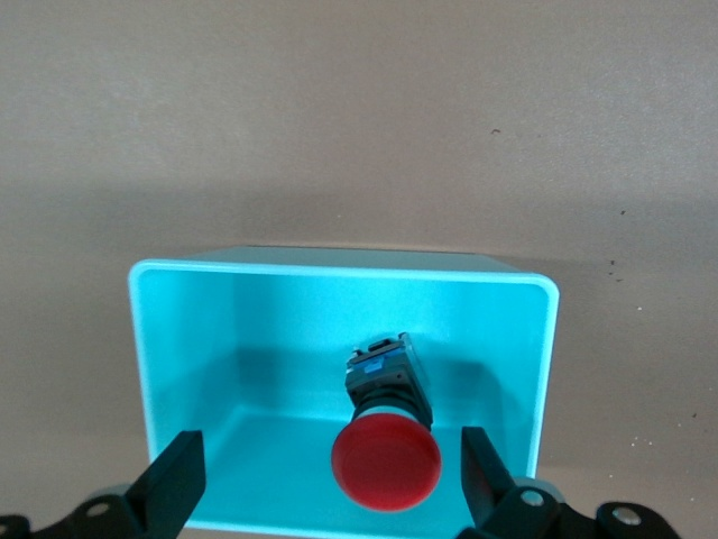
the blue bin @ 248,331 from gripper fingertips ... 83 mm
the red button @ 385,454 lateral position vs fingertips ... Right by 18 mm
